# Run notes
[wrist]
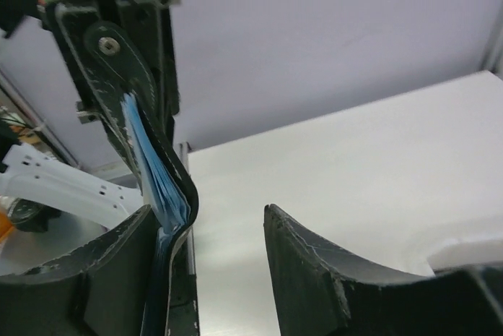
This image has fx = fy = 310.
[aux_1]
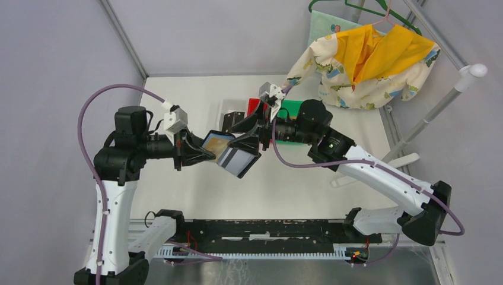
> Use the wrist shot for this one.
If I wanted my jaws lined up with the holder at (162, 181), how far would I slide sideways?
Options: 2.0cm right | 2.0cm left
2.0cm left
